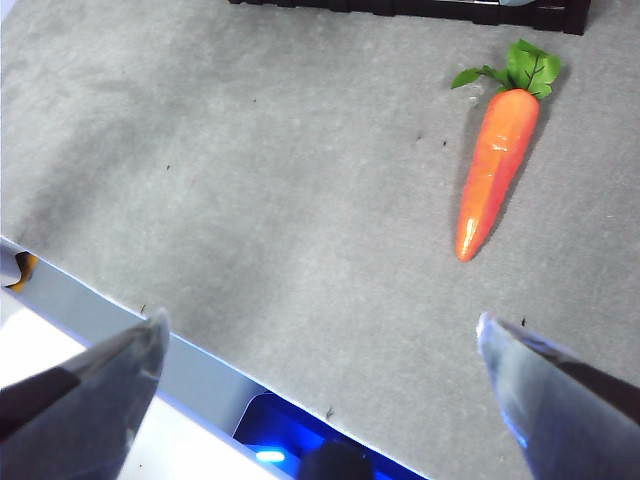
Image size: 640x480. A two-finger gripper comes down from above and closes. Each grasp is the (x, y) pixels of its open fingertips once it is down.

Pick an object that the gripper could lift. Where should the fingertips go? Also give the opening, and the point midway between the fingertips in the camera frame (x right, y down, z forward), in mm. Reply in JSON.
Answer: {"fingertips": [[457, 174], [526, 188]], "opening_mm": 55, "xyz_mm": [132, -46, 366]}

